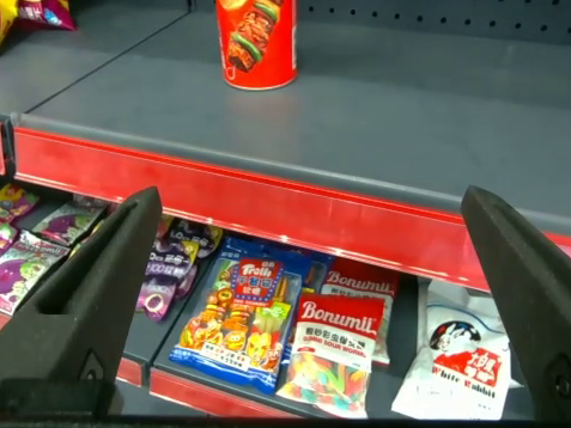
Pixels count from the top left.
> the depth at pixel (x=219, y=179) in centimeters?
approx. 25.4 cm
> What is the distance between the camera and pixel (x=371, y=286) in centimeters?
approx. 67.7 cm
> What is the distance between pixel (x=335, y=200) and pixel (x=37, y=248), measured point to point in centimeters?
approx. 69.7 cm
